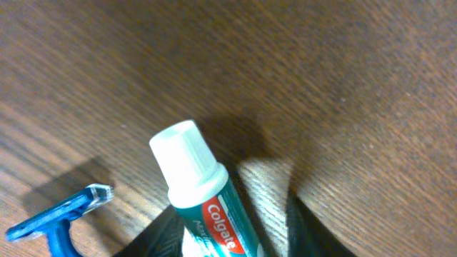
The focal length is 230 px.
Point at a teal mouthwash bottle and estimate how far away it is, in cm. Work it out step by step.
Location: (203, 198)
Edge pixels: (176, 210), (232, 184)
Span in the image = sqrt((232 - 176)^2 + (210 - 184)^2) = 62 px
True span: about 2.1 cm
Distance from the camera = focal length * true span / span in the image = 230 * 2.1 / 62 = 7.8 cm
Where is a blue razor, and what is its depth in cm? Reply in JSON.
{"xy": [50, 223], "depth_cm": 8.8}
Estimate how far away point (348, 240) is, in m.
0.104
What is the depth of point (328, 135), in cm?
9.1
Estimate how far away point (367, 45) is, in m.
0.082
